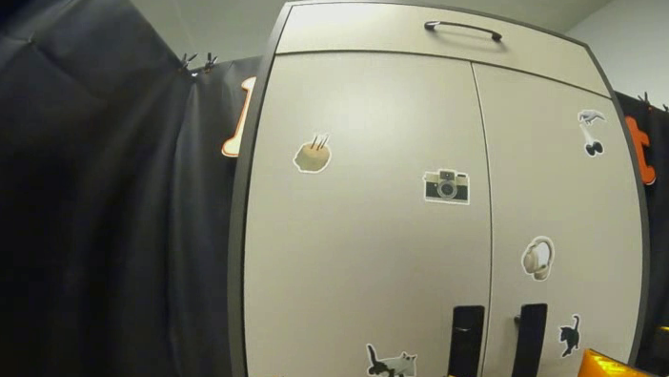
> How much more distant than the surface at (420, 315) is the surface at (132, 271)? A rough figure will do.
13 inches.
> Is it the surface at (376, 159) or the surface at (236, 119) that's farther from the camera?
The surface at (236, 119).
> Need depth of the surface at (537, 104) from the camera. A rough figure will do.
12 inches.
> Next, the distance between the surface at (376, 159) and the surface at (202, 84). A rough figure will do.
33 inches.
> Say the depth of the surface at (202, 84). A rough figure will do.
34 inches.
